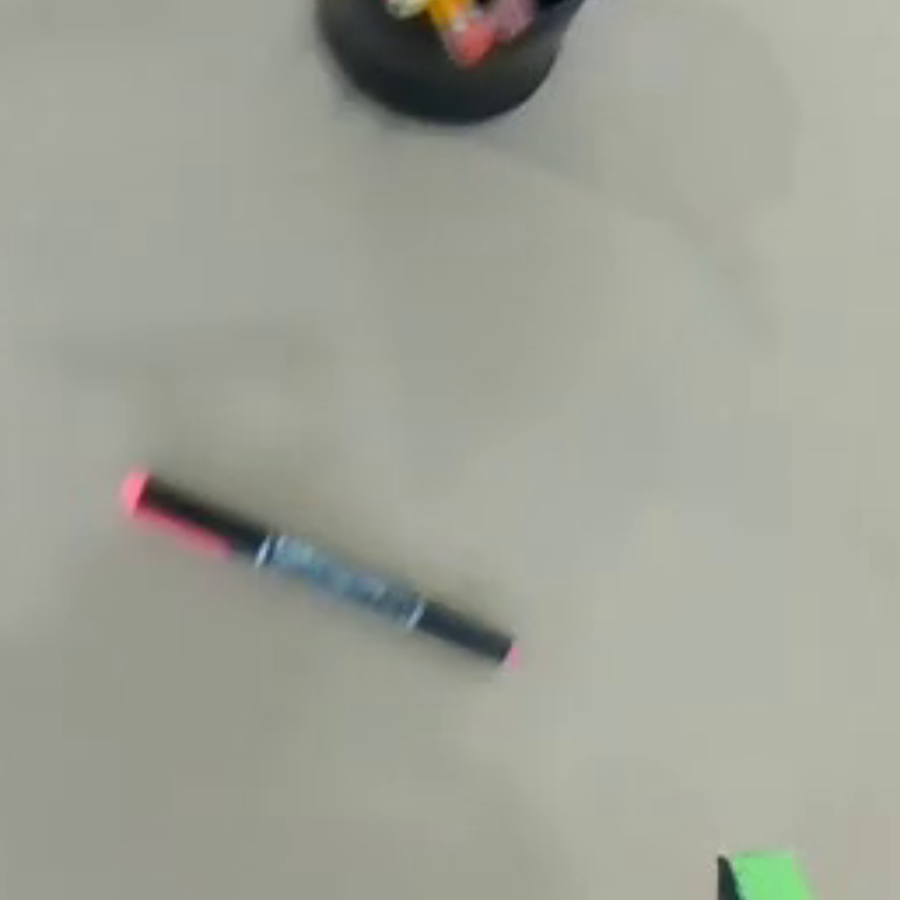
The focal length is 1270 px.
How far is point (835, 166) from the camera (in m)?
0.408
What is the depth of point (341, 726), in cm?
41.1
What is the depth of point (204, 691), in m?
0.409
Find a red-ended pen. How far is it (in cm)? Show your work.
Location: (208, 527)
Endpoints: (125, 490), (511, 657)
Span in the image = sqrt((511 - 125)^2 + (657 - 490)^2) = 421 px
True span ≈ 13.4 cm
Depth = focal length * true span / span in the image = 1270 * 13.4 / 421 = 40.4 cm
